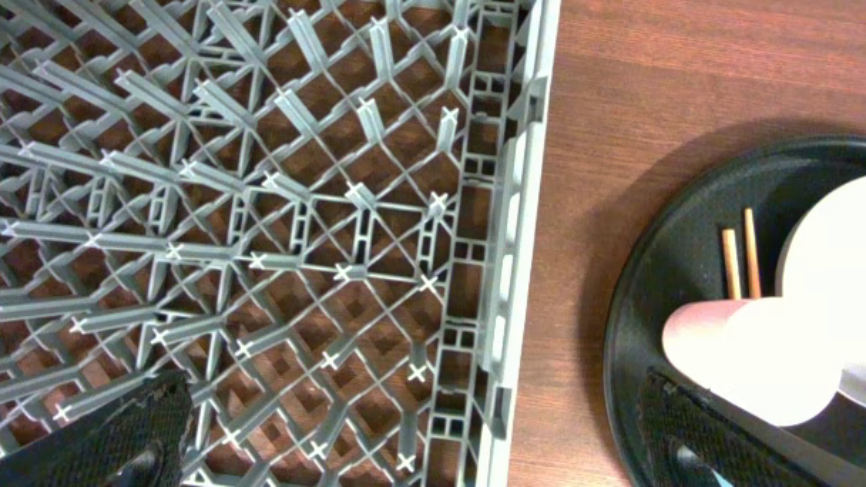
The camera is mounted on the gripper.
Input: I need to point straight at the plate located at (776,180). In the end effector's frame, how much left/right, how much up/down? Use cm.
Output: Shift 29.2 cm to the right and 5.4 cm down.
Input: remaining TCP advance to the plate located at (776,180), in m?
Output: About 0.284 m along the axis.
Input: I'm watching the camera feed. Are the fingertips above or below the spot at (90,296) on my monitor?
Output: The fingertips appear below the spot at (90,296) in the frame.
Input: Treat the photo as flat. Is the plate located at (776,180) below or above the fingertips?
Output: In the photo, the plate located at (776,180) is above the fingertips.
